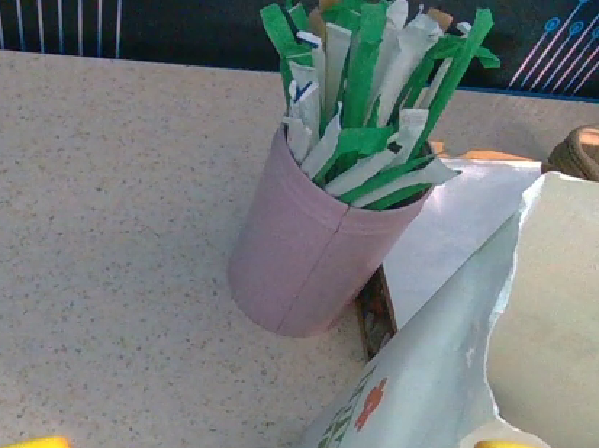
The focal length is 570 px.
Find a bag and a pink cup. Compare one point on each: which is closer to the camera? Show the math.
Bag: at (583, 310), depth ≈ 23.7 cm
Pink cup: at (309, 250), depth ≈ 35.2 cm
Comparison: 23.7 < 35.2
Closer to the camera: bag
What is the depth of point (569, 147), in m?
0.558
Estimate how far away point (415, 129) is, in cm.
28.5
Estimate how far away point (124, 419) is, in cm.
37.2
